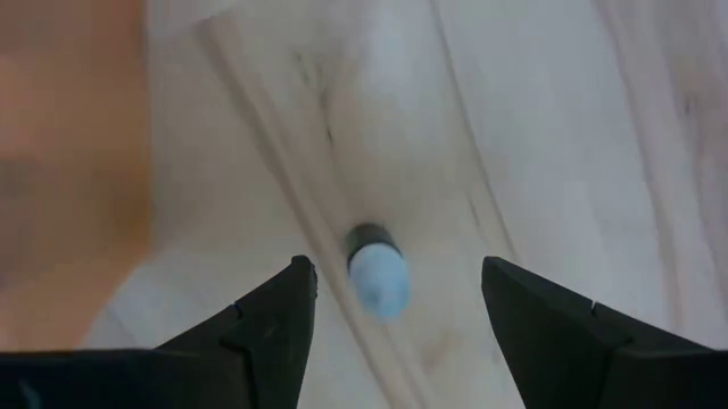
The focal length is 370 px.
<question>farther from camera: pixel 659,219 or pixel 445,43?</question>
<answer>pixel 659,219</answer>
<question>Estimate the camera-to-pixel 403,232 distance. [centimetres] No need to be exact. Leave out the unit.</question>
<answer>14</answer>
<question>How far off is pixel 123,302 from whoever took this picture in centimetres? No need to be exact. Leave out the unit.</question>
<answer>14</answer>
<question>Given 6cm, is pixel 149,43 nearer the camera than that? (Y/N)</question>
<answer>N</answer>
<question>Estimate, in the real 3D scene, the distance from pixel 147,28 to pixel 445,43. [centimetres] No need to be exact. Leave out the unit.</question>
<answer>10</answer>
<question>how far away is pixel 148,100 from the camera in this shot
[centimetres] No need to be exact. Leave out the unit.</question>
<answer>13</answer>
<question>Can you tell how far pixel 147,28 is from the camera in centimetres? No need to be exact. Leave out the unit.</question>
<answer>12</answer>
